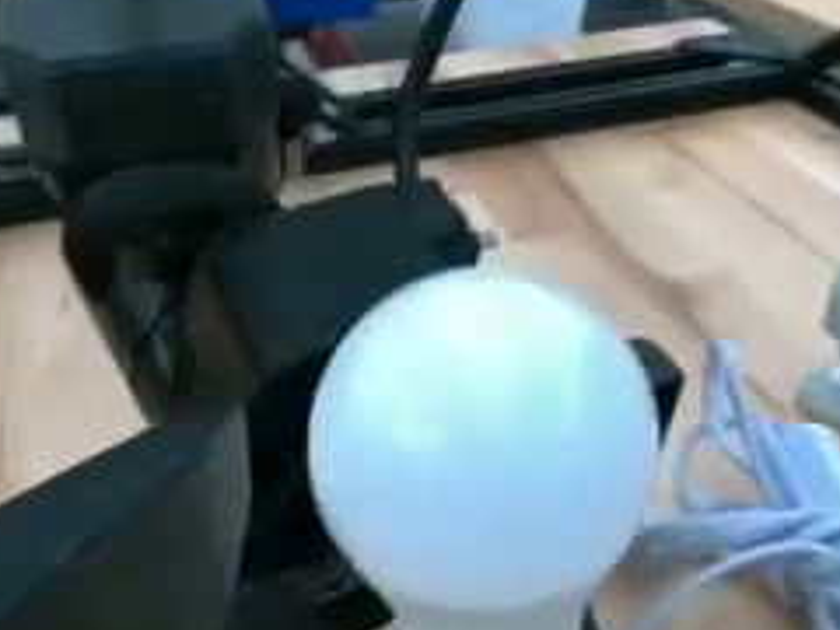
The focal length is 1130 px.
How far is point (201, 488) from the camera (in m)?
0.091
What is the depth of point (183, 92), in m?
0.238
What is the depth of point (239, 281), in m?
0.229
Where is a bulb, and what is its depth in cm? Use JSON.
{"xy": [484, 421], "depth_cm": 17.2}
